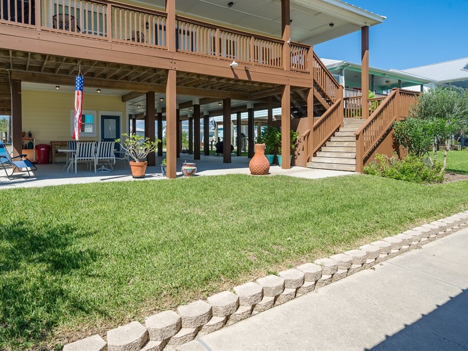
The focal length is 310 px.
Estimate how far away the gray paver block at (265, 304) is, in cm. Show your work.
Endpoints: (253, 308), (275, 299)
Actual size ~ 19.2 cm
Apparent size = sqrt((275 - 253)**2 + (308 - 299)**2) = 24 px
Distance from the camera = focal length * actual size / apparent size = 310 * 19.2 / 24 = 248.0 cm
